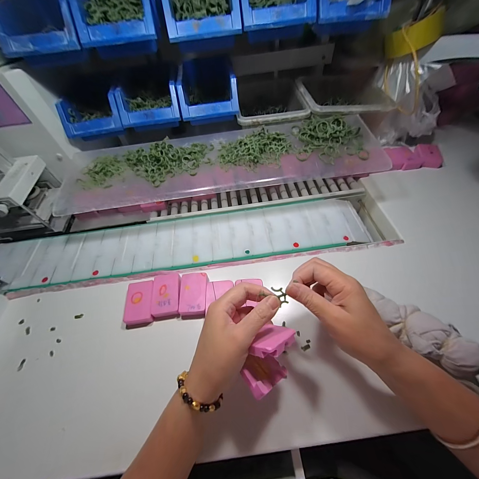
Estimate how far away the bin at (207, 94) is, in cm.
50.4
